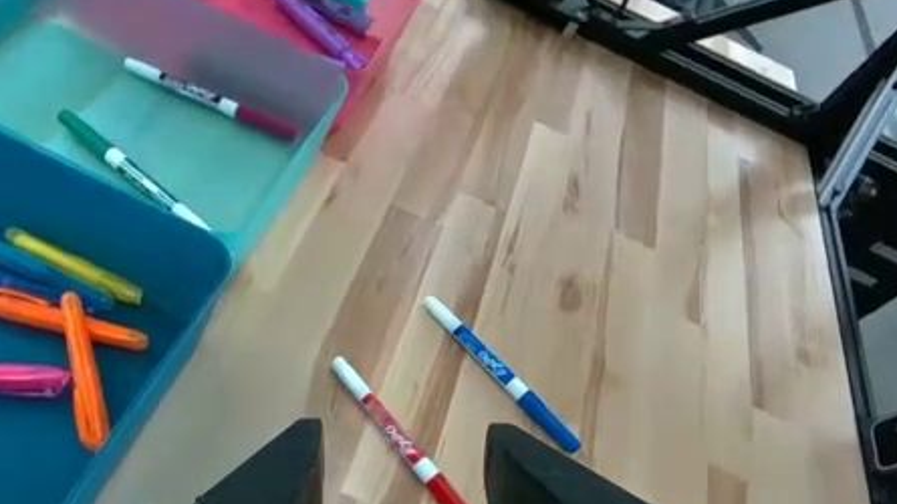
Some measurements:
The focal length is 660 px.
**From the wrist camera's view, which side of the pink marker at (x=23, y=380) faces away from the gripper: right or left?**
left

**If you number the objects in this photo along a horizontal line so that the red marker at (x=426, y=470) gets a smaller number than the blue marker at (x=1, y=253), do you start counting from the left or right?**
right

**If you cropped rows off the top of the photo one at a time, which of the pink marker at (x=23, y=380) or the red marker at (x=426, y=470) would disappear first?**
the pink marker

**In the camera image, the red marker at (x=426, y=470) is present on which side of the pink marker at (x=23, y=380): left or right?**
right

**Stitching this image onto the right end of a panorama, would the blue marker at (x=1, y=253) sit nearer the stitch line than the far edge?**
yes

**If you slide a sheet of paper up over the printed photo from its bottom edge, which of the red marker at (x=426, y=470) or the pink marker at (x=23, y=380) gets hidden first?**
the red marker

